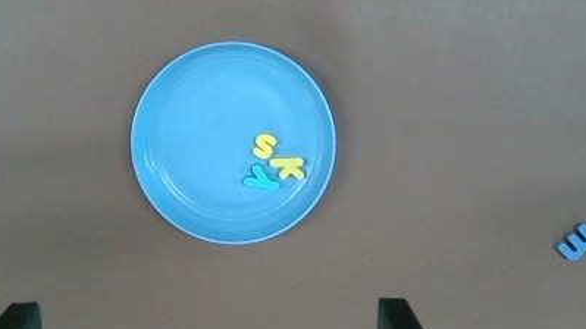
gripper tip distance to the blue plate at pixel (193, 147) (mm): 404
